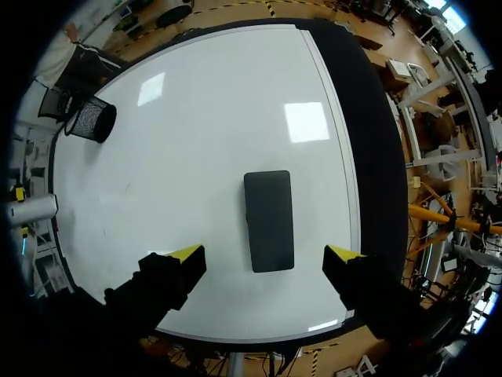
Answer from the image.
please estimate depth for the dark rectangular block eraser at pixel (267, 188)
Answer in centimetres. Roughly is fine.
16 centimetres
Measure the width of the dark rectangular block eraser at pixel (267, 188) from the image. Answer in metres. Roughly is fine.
0.05 metres
